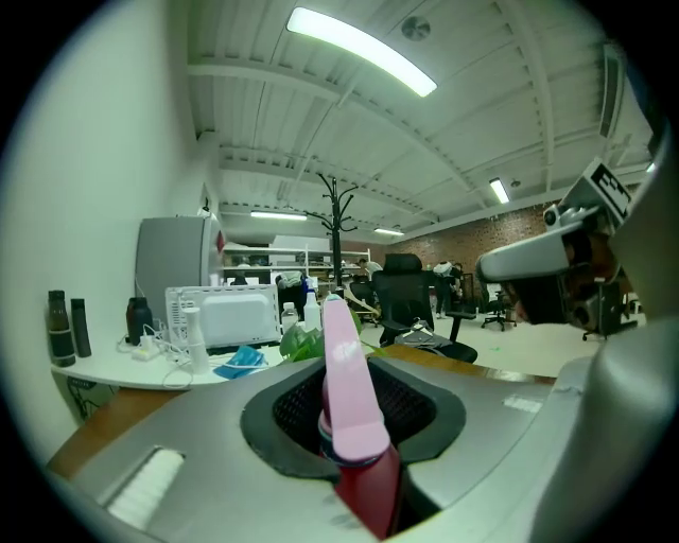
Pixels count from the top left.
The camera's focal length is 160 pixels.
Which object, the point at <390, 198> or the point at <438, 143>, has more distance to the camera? the point at <390, 198>
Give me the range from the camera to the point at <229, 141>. about 1.43 m
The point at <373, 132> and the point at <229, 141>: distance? about 1.79 m
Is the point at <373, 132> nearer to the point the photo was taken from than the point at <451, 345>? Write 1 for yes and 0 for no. 0
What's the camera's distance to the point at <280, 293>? about 2.01 m
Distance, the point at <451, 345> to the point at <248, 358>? about 1.16 m
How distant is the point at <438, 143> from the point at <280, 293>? about 2.93 m
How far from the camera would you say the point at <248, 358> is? about 0.41 m
